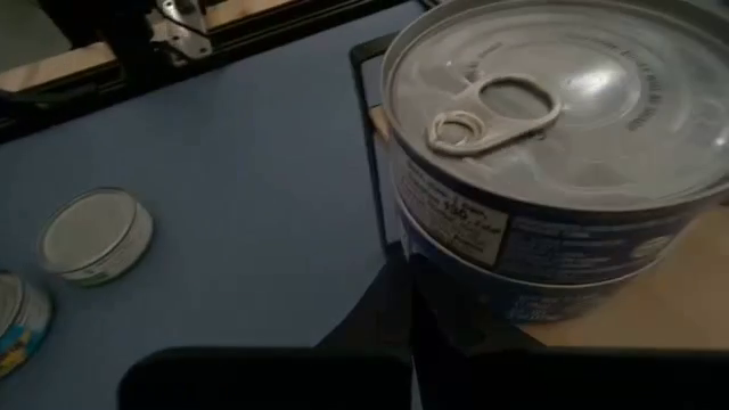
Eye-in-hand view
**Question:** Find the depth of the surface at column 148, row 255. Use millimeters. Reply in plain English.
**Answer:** The z-distance from the camera to the surface at column 148, row 255 is 324 millimeters.

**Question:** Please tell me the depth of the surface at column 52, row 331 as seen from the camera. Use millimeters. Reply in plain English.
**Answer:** Looking through the camera, the surface at column 52, row 331 is about 292 millimeters away.

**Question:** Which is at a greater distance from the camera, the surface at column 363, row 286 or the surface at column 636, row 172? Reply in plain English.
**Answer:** Comparing the surface at column 636, row 172 and the surface at column 363, row 286, the more distant object is the surface at column 363, row 286.

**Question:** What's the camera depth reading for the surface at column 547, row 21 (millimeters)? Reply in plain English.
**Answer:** In this image, the depth of the surface at column 547, row 21 is roughly 115 millimeters.

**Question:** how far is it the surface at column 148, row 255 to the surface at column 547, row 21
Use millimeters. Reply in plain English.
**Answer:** The vector from the surface at column 148, row 255 to the surface at column 547, row 21 has a length of 341 millimeters.

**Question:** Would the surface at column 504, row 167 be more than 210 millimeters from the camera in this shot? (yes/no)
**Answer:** No

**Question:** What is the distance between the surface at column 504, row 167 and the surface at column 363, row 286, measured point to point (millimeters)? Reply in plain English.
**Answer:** In the real scene, the surface at column 504, row 167 and the surface at column 363, row 286 are separated by 216 millimeters, point to point.

